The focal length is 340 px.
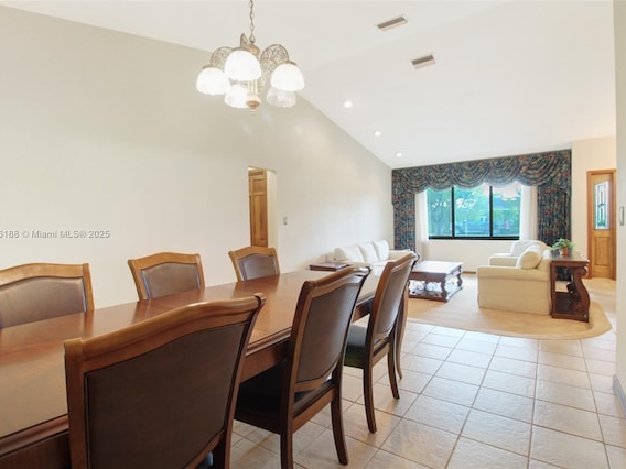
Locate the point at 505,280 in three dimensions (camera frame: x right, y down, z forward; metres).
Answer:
(2.31, 0.55, 4.03)

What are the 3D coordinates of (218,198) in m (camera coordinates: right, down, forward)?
(-1.06, -0.40, 3.85)

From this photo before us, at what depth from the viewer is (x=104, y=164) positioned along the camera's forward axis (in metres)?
2.95

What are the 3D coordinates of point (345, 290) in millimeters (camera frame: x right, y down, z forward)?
(130, 221, 1348)

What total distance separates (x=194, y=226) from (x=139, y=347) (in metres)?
3.12

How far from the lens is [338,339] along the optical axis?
4.82ft

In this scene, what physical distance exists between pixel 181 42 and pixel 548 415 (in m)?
4.13

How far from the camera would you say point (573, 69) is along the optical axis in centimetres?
372

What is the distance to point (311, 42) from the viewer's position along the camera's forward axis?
130 inches

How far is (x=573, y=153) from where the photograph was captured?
18.5ft

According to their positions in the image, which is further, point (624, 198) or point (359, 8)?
point (359, 8)

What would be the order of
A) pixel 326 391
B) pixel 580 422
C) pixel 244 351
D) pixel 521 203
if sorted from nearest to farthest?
pixel 244 351 < pixel 326 391 < pixel 580 422 < pixel 521 203

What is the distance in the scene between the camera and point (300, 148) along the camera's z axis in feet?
16.3

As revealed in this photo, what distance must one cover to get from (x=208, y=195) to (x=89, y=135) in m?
1.20

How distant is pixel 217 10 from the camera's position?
2663 mm

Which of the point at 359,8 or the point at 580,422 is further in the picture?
the point at 359,8

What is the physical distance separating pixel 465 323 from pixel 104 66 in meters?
4.21

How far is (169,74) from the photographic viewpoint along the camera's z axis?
11.0 ft

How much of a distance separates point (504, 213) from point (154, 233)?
21.4 ft

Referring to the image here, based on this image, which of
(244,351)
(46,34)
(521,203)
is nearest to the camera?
(244,351)

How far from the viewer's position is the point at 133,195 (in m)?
3.14

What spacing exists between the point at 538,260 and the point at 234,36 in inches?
158
